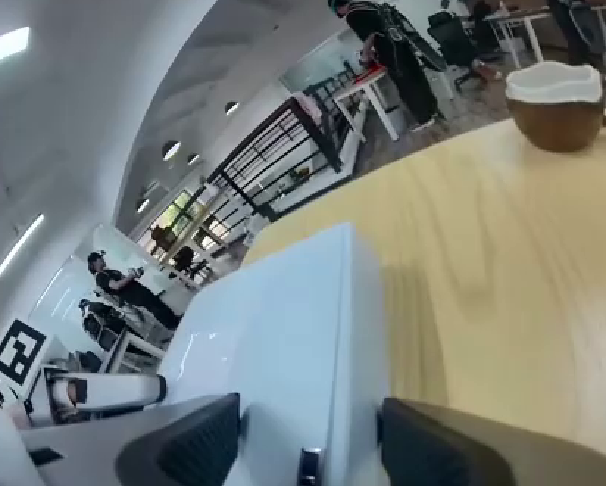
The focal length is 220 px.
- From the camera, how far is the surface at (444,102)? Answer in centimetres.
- 247.0 centimetres
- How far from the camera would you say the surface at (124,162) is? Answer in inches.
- 116.4 inches
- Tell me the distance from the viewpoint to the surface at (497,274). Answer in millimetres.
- 123 millimetres
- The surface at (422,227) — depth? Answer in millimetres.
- 201 millimetres
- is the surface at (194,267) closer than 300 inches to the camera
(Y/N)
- Y
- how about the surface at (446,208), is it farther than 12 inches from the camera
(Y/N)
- N
